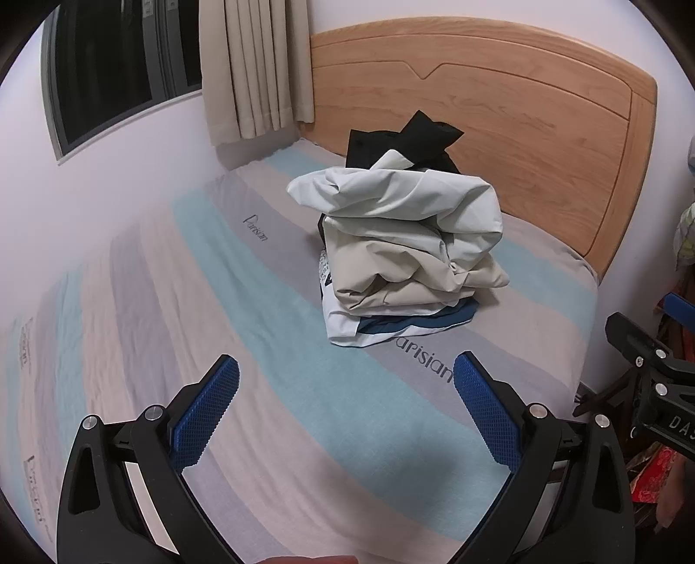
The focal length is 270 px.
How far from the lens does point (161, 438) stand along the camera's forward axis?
55 millimetres

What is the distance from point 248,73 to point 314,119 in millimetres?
376

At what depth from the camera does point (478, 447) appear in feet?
0.851

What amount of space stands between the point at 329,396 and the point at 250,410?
113mm

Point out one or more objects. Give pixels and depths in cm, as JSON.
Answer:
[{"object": "striped bedsheet", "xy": [269, 391], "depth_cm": 35.1}]

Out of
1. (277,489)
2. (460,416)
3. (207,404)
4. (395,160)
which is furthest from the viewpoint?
(395,160)

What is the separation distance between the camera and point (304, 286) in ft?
1.684

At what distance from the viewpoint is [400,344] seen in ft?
1.248

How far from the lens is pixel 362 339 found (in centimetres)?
38.4

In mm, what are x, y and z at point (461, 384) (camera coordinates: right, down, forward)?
(49, 42, 100)

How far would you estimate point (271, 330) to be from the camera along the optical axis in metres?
0.439

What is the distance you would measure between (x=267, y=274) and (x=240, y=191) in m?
0.473

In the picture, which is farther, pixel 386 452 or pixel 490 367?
pixel 490 367

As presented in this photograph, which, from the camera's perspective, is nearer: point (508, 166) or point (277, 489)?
point (277, 489)

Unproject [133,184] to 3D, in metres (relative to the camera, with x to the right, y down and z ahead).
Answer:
(-0.832, -0.399, 0.750)

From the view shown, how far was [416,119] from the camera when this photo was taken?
1.166 feet

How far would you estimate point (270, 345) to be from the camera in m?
0.415

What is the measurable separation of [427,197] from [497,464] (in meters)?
0.334
